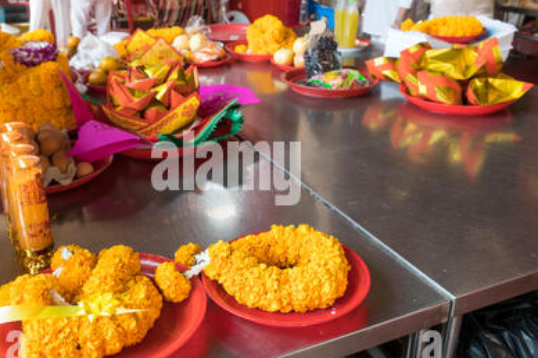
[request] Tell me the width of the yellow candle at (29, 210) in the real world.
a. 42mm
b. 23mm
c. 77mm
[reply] a
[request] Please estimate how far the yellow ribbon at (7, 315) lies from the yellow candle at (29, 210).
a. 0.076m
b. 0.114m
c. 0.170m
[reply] c
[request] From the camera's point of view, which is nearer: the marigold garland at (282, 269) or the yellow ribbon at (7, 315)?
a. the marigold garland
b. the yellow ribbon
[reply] b
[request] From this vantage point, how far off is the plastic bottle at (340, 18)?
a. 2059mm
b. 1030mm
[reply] a
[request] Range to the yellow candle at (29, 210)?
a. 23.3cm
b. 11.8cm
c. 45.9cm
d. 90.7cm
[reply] d
